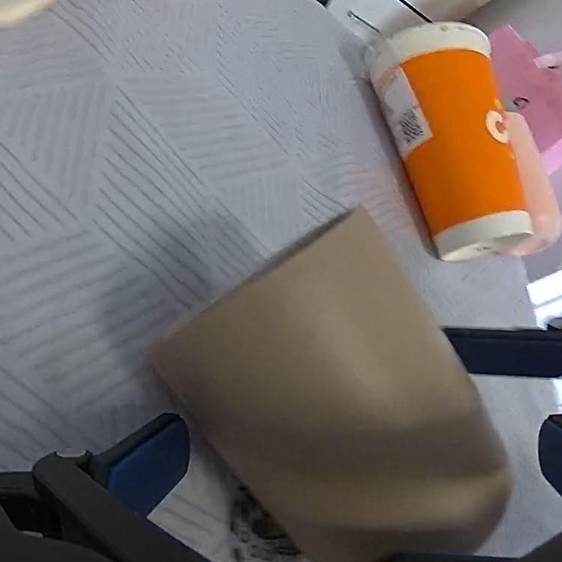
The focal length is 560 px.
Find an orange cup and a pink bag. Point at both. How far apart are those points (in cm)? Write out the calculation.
Orange cup: pixel (429, 73), depth: about 30.8 cm
Pink bag: pixel (554, 116), depth: about 89.2 cm
Offset across the image: about 34.4 cm
Depth offset = 89.2 - 30.8 = 58.4 cm
Straight-line distance = sqrt(offset across the image^2 + depth offset^2) = sqrt(34.4^2 + 58.4^2) = 67.8 cm
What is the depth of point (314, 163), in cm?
27.0
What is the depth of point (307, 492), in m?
0.134
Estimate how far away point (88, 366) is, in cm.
14.3
